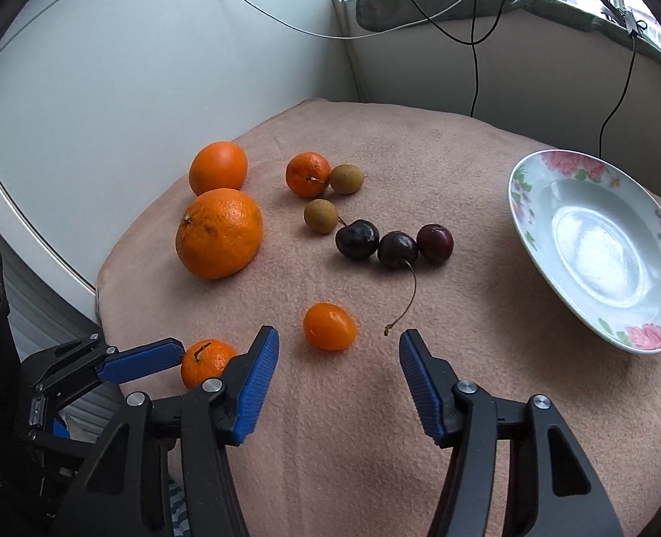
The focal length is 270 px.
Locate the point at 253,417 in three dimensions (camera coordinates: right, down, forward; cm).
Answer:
(-2.6, 5.0, 7.8)

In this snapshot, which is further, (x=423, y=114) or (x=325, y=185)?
(x=423, y=114)

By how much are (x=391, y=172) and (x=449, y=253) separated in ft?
0.359

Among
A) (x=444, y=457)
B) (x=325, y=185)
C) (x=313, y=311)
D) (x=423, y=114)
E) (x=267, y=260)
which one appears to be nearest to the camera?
(x=444, y=457)

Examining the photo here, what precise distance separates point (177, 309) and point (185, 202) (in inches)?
6.79

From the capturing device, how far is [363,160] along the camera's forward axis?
0.252 m

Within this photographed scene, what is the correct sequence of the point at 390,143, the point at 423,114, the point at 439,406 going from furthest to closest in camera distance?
the point at 423,114 > the point at 390,143 > the point at 439,406

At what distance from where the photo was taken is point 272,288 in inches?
7.09

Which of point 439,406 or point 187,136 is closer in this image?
point 439,406

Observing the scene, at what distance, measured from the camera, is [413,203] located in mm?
198

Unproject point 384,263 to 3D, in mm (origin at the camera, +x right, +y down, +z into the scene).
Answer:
(33, -3, 164)

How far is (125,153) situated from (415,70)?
0.480 m

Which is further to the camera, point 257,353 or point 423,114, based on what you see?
point 423,114

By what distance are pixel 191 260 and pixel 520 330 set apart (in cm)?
21.4

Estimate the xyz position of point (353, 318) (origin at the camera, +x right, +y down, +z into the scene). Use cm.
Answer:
(1.3, 2.9, 15.1)

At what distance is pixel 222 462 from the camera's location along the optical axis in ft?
0.161

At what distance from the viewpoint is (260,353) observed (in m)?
0.098

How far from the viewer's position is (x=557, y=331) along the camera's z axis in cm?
10.7

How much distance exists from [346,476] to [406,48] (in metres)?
0.557

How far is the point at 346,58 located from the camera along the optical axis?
437 mm

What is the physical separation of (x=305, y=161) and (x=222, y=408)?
0.202m

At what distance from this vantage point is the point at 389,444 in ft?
0.341

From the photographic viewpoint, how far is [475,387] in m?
0.072
